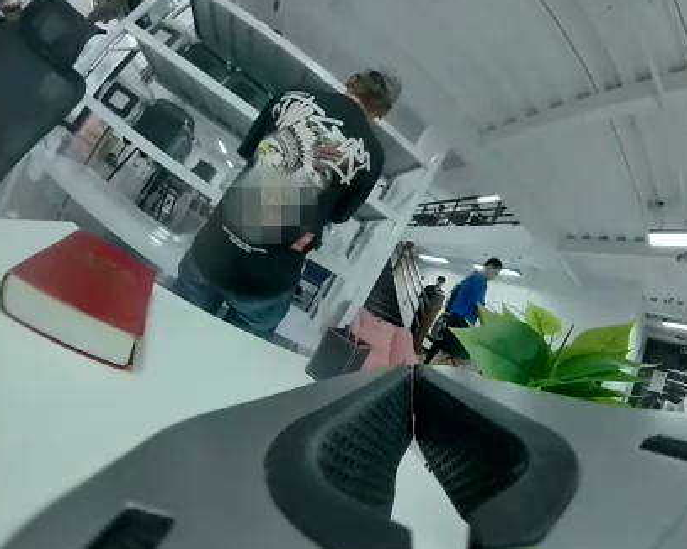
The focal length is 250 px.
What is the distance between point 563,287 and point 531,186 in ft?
8.507

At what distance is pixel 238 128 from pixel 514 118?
238.3 centimetres

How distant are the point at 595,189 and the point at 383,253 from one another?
2.509m

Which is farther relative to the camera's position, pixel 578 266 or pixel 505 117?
pixel 578 266

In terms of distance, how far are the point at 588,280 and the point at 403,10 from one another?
5.032 metres

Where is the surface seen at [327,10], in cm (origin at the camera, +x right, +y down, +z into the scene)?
(-32.9, -241.2, 169.8)

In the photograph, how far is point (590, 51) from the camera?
76.3 centimetres

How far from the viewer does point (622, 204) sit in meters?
1.644

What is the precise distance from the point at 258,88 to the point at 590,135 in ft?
8.689

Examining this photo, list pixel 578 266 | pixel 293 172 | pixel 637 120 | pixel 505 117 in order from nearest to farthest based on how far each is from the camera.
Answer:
pixel 293 172
pixel 637 120
pixel 505 117
pixel 578 266

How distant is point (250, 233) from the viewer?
799mm

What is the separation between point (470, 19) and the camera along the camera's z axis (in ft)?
3.814

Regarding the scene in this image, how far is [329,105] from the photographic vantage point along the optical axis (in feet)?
2.414

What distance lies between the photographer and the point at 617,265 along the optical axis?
2.514 meters

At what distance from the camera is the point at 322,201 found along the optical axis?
0.829 meters

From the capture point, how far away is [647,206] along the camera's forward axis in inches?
54.37

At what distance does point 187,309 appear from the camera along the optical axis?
561 millimetres

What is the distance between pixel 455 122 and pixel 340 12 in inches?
62.68

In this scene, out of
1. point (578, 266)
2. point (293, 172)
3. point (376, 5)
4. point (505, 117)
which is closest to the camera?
point (293, 172)

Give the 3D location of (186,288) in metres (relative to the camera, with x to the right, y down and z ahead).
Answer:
(-0.526, 0.056, 0.835)

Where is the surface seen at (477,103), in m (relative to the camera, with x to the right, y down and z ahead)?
(1.226, -1.674, 1.889)

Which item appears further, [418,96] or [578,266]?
[578,266]

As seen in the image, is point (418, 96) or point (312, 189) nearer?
point (312, 189)
